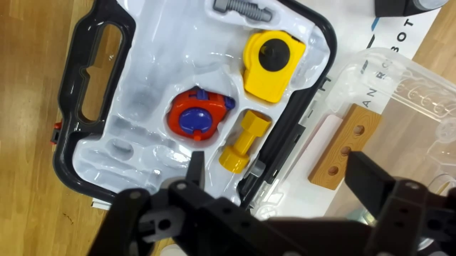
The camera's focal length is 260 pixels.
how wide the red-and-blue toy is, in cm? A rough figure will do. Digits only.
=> 5
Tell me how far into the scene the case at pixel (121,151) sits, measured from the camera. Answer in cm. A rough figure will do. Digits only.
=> 29
